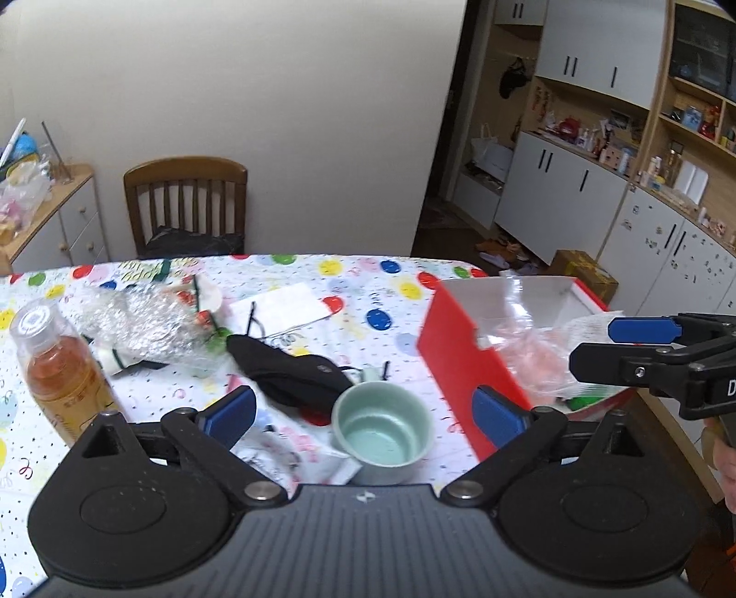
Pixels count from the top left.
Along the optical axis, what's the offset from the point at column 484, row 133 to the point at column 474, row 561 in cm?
Around -270.4 centimeters.
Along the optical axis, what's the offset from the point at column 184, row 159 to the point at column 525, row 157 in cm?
Around 124.2 centimeters.
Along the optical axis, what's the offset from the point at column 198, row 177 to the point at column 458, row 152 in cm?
Around 188.5 centimeters.
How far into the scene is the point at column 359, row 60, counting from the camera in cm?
Around 96.0 centimeters.
